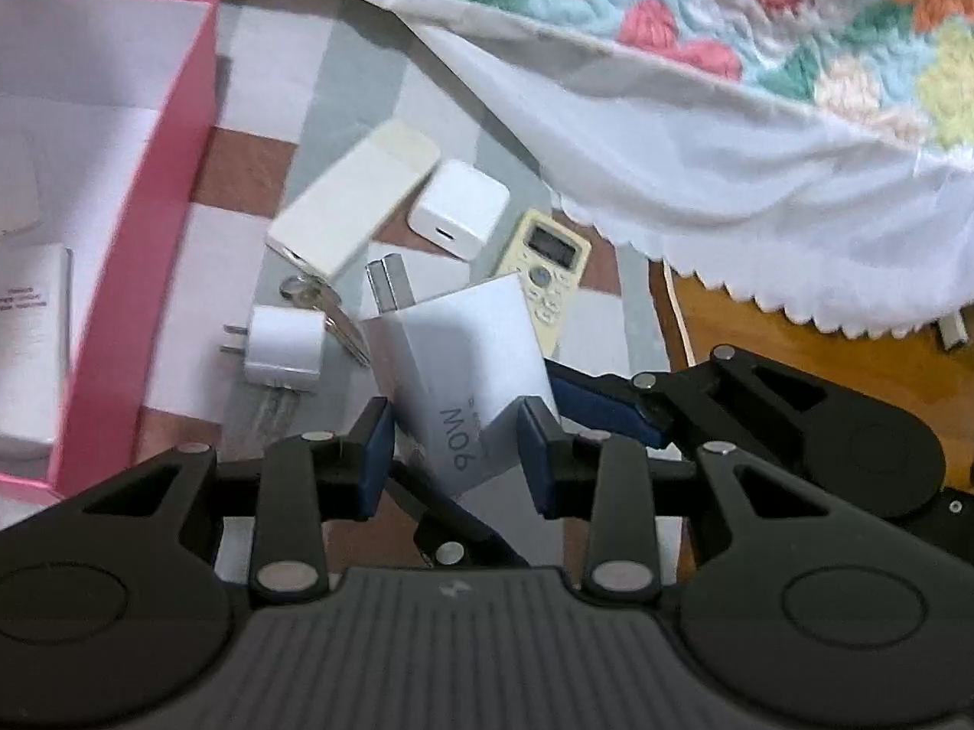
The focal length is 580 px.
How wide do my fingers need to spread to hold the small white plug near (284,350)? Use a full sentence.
The true width of the small white plug near (284,350) is 42 millimeters.

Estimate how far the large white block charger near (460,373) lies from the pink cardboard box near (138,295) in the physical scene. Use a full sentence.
The actual distance between the pink cardboard box near (138,295) and the large white block charger near (460,373) is close to 173 millimeters.

